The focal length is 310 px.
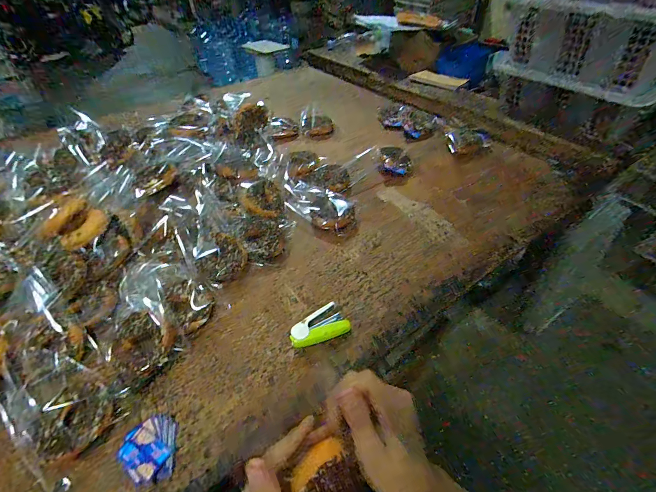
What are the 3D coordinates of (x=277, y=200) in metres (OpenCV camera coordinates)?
(-0.102, -0.091, 0.635)

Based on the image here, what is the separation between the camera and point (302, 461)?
0.26 metres

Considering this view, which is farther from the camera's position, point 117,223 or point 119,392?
point 117,223

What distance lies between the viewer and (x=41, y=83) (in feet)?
3.76

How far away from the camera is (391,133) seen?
0.90 metres

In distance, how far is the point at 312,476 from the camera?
25.7 cm

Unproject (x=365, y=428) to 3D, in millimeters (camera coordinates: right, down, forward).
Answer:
(31, 153, 264)

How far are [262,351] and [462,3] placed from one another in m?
1.34

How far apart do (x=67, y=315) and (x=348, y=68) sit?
4.260 feet

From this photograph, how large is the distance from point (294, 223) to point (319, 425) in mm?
401

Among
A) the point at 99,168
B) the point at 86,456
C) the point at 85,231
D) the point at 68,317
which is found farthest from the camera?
the point at 99,168

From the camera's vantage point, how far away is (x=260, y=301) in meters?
0.52

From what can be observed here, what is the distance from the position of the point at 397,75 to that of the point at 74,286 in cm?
117.3

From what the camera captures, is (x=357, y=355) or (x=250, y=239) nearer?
(x=357, y=355)

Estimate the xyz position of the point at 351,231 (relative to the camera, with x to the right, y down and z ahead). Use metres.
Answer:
(0.047, -0.028, 0.615)

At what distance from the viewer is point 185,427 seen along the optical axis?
0.39m

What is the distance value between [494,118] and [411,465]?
2.703 ft

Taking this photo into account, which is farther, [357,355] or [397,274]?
[397,274]

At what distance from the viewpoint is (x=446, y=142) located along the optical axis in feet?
2.72

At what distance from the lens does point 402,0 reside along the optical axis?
1284 mm

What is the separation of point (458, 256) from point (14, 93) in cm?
158.9

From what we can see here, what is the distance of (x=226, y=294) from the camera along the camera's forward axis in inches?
20.39

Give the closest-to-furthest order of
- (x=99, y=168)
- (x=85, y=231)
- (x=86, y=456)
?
(x=86, y=456)
(x=85, y=231)
(x=99, y=168)
